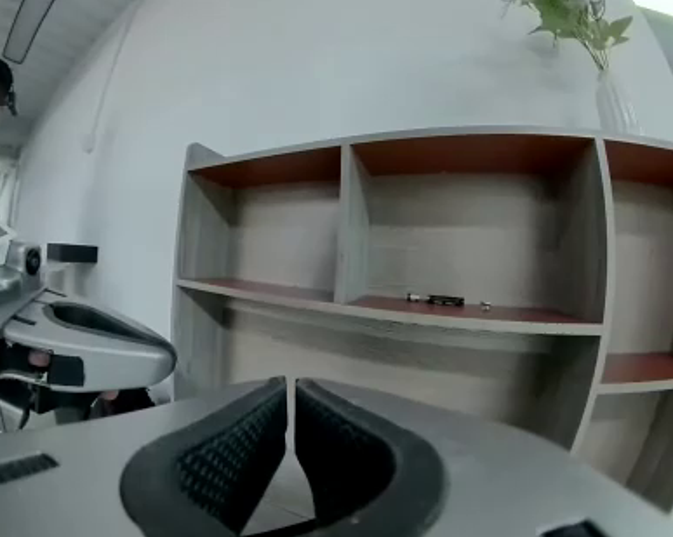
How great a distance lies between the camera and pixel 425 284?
43.7 centimetres

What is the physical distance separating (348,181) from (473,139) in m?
0.172

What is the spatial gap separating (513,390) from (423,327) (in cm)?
18.5

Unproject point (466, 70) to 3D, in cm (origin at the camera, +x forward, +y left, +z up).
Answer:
(40.9, -26.4, 36.4)

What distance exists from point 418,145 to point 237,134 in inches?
18.51

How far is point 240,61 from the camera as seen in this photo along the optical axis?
588 mm

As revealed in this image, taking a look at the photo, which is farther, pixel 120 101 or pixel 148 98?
pixel 120 101

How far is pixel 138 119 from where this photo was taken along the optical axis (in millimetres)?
770

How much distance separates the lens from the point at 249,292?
1.291ft

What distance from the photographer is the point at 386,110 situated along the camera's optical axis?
0.459 m

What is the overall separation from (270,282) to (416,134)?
1.258 feet

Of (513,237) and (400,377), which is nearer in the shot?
(513,237)

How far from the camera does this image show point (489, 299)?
40.4 centimetres

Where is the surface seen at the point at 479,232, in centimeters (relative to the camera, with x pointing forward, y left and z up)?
(41.0, -23.1, 5.5)

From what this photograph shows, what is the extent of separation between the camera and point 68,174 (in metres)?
1.060

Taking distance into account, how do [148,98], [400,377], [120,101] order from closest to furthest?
[400,377] < [148,98] < [120,101]

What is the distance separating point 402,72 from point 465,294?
17.12 inches

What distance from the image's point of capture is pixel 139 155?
0.744 meters

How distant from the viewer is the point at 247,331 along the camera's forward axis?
55.8 centimetres

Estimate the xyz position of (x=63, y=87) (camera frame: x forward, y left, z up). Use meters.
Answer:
(1.434, 2.757, 1.862)

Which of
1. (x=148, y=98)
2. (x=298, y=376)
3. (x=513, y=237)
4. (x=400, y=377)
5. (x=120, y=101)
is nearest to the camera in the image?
(x=513, y=237)

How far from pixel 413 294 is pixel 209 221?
432 millimetres

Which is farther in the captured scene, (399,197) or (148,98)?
(148,98)
